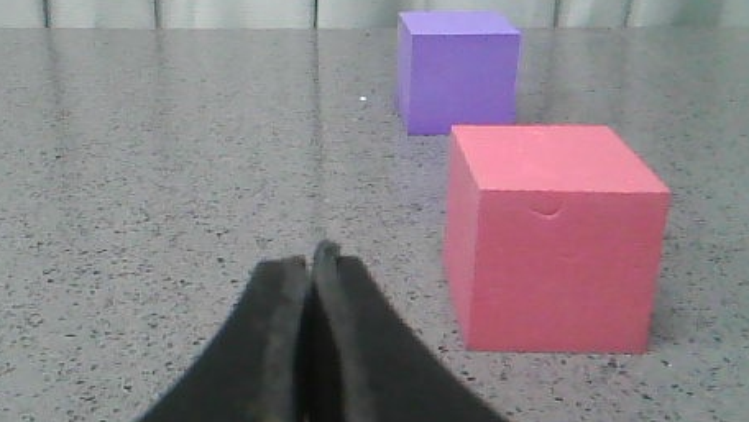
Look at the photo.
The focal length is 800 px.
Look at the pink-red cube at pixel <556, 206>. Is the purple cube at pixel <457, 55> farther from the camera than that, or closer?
farther
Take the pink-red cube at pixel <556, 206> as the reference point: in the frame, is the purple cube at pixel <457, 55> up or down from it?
up
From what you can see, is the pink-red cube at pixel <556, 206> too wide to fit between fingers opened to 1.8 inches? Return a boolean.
true
